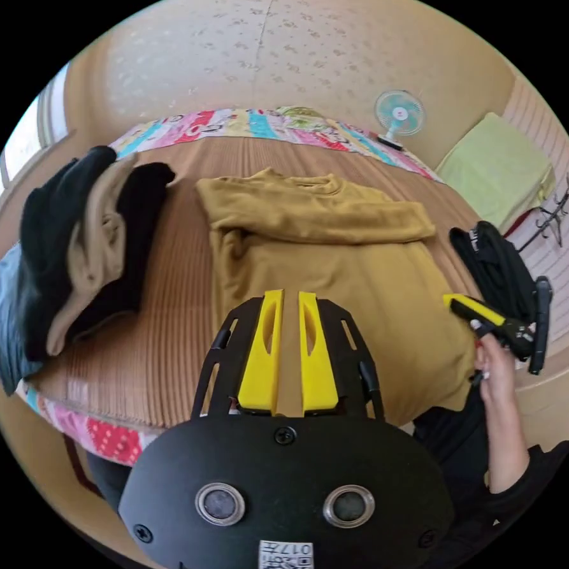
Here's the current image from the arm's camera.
[request] farther from camera: the point at (243, 367) or the point at (175, 194)?
[reply] the point at (175, 194)
[request] farther from camera: the point at (158, 336) or the point at (409, 217)?
[reply] the point at (409, 217)
[request] farther from camera: the point at (410, 167) or the point at (281, 285)?
[reply] the point at (410, 167)
